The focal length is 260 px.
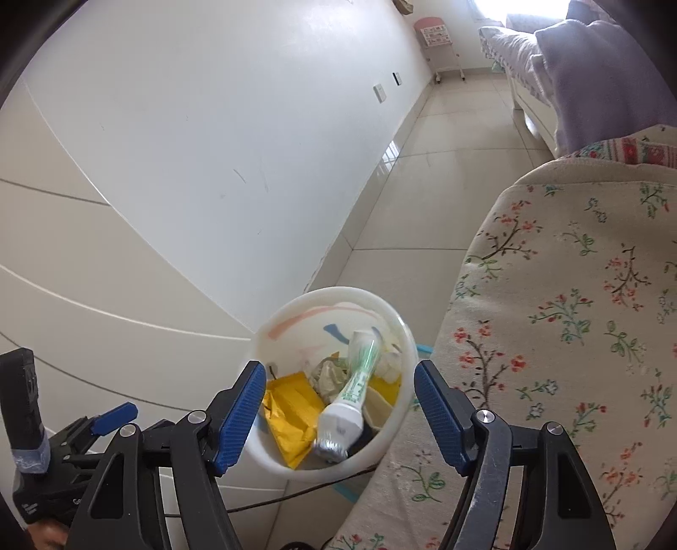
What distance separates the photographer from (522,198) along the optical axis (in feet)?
0.577

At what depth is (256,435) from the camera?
0.219 meters

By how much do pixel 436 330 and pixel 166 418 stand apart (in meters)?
0.517

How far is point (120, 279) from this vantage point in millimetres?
222

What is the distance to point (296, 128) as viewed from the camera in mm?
567

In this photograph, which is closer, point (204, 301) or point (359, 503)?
point (359, 503)

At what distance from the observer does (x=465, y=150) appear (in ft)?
2.860

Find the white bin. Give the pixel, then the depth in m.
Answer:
(398, 334), 0.206 m

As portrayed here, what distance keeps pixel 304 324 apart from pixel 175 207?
12.23 inches

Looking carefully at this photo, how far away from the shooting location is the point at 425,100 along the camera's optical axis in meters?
1.466

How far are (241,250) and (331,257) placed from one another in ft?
0.947

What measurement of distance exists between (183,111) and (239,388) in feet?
1.688

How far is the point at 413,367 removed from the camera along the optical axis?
7.16 inches

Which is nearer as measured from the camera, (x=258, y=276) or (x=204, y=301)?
(x=204, y=301)

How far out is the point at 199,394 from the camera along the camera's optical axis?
31.1 cm

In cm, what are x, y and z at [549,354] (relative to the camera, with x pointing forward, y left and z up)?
(12.7, -13.6, -3.7)

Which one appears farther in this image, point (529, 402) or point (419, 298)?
point (419, 298)

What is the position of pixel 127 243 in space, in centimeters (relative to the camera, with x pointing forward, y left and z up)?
(22.8, 25.1, 6.3)
